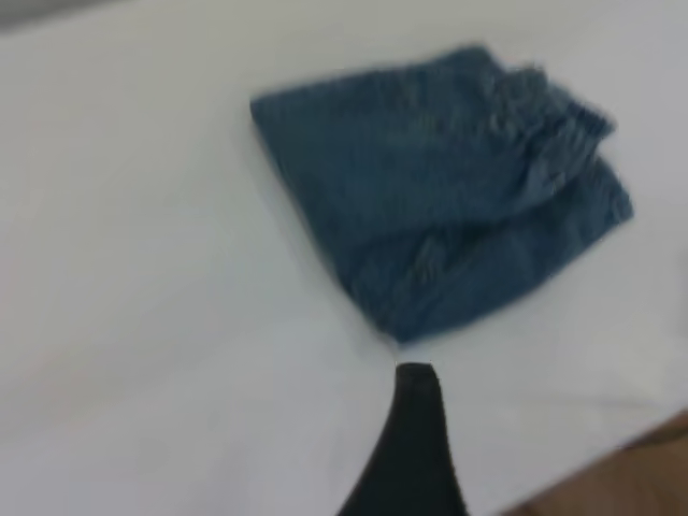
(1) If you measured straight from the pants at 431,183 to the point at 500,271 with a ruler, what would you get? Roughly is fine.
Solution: around 89 millimeters
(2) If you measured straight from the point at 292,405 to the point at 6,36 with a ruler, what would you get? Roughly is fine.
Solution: around 431 millimeters
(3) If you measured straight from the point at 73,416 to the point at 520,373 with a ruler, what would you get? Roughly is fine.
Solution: around 331 millimeters
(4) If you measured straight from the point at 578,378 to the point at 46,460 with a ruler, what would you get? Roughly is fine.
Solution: around 393 millimeters
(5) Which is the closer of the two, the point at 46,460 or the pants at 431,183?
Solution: the point at 46,460
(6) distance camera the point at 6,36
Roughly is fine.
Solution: around 605 millimeters
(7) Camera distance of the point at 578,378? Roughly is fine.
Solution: around 519 millimeters
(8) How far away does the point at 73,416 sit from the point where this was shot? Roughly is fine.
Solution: around 465 millimeters
